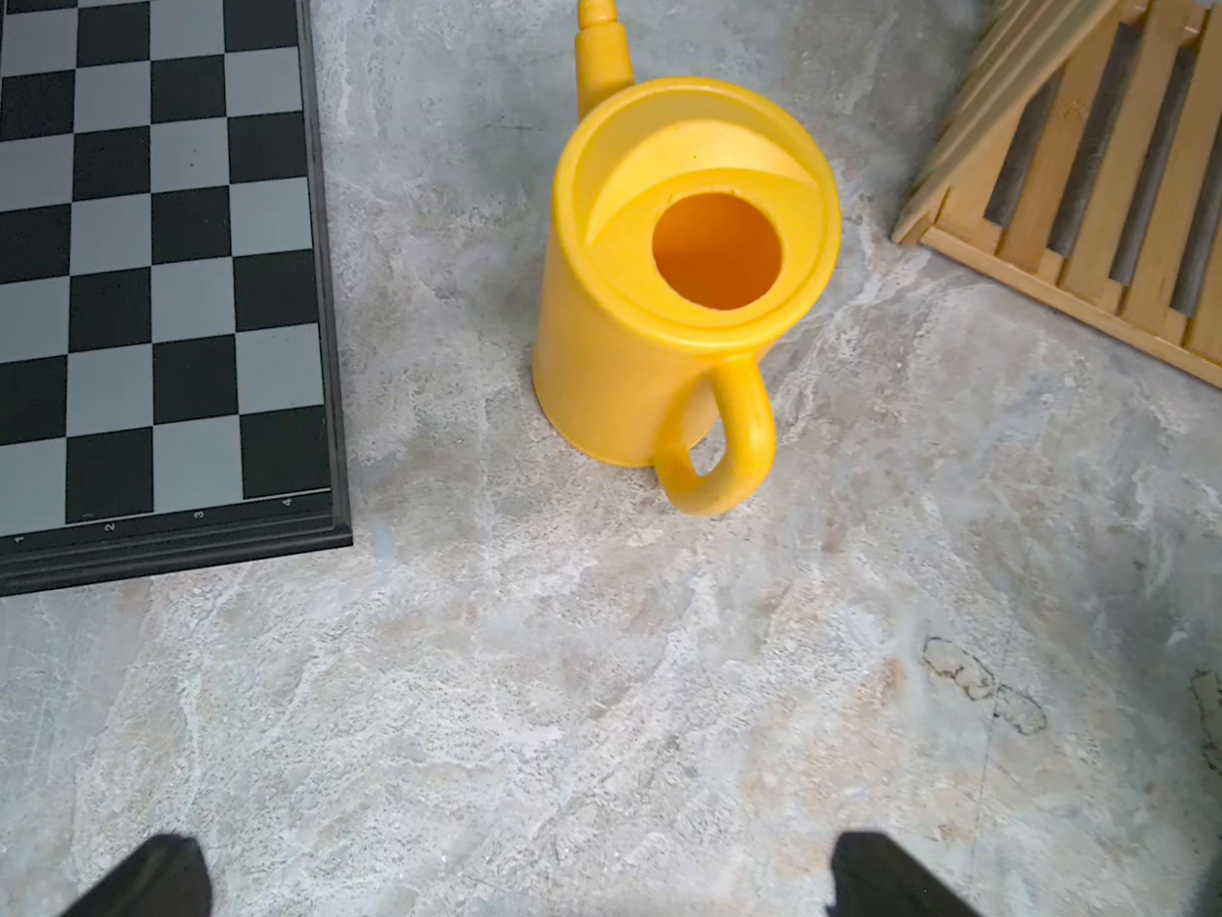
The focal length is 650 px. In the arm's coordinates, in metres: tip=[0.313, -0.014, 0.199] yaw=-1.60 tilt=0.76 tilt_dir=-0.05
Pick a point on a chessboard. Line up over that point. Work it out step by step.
Chessboard: pixel (143, 370)
Spot straight below the gripper: (508, 759)
Gap right in the picture: about -0.155 m
Gap up in the picture: about 0.151 m
Picture right, in the arm's axes = (cos(yaw), sin(yaw)) = (cos(-1.60), sin(-1.60)) = (-0.029, -1.000)
Picture up, in the arm's axes = (-sin(yaw), cos(yaw)) = (1.000, -0.029)
Move = gap right * picture right + gap up * picture up = -0.155 * (-0.029, -1.000) + 0.151 * (1.000, -0.029) = (0.155, 0.151) m
Target = tip + move = (0.313, -0.014) + (0.155, 0.151) = (0.468, 0.137) m
Length of the move = sqrt(0.155^2 + 0.151^2) = 0.216 m
Lined up already (within 0.02 m)? 0.216 >= 0.02, so no
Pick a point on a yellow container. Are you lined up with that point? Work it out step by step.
Yellow container: pixel (692, 248)
Spot straight below the gripper: (508, 759)
Gap right in the picture: about 0.065 m
Gap up in the picture: about 0.164 m
Picture right, in the arm's axes = (cos(yaw), sin(yaw)) = (cos(-1.60), sin(-1.60)) = (-0.029, -1.000)
Picture up, in the arm's axes = (-sin(yaw), cos(yaw)) = (1.000, -0.029)
Move = gap right * picture right + gap up * picture up = 0.065 * (-0.029, -1.000) + 0.164 * (1.000, -0.029) = (0.162, -0.070) m
Target = tip + move = (0.313, -0.014) + (0.162, -0.070) = (0.475, -0.084) m
Length of the move = sqrt(0.162^2 + (-0.070)^2) = 0.176 m
Lined up (within 0.02 m)? 0.176 >= 0.02, so no
